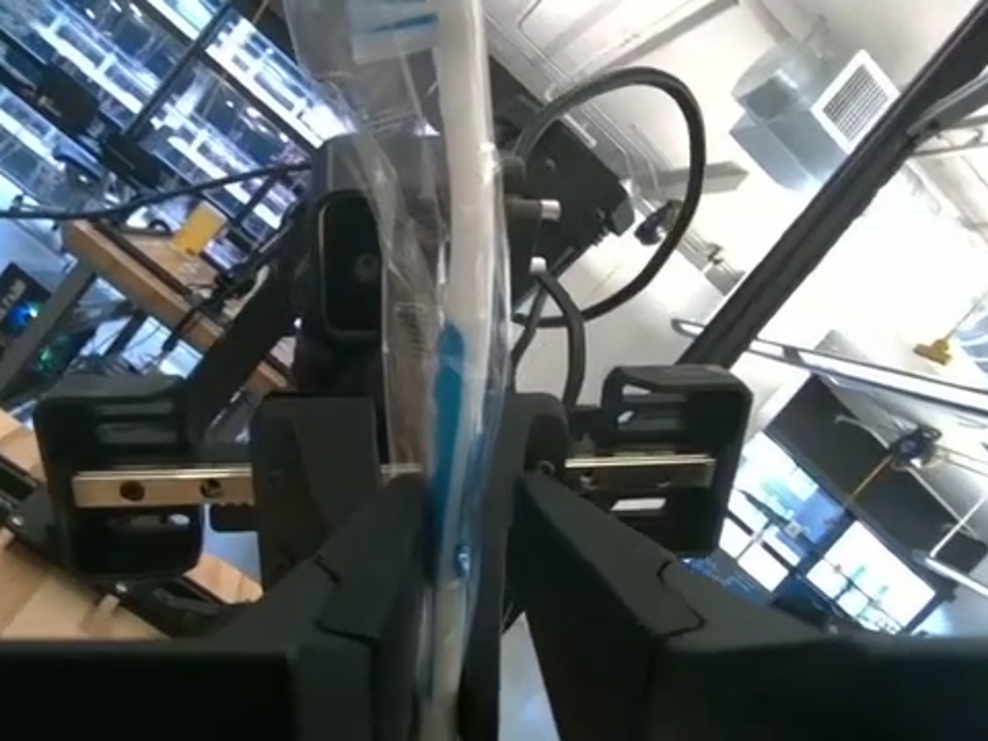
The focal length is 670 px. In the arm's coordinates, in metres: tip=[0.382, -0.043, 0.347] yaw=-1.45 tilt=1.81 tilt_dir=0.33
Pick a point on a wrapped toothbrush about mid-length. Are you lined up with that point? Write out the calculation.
Wrapped toothbrush about mid-length: pixel (447, 540)
Where the gripper would land if it went straight down: below the picture
Offset right in the picture ≈ 0.000 m
Offset up in the picture ≈ -0.009 m (measured in the arm's xy plane; from this camera angle, the point appears above the landing spot)
Picture right, in the arm's axes = (cos(yaw), sin(yaw)) = (cos(-1.45), sin(-1.45)) = (0.121, -0.993)
Picture up, in the arm's axes = (-sin(yaw), cos(yaw)) = (0.993, 0.121)
Move = offset right × picture right + offset up × picture up = 0.000 × (0.121, -0.993) + (-0.009) × (0.993, 0.121) = (-0.009, -0.001) m
New position = tip + move = (0.382, -0.043) + (-0.009, -0.001) = (0.373, -0.044) m
Length of the move = √((-0.009)² + (-0.001)²) = 0.009 m
Lined up (within 0.02 m)? 0.009 < 0.02, so yes
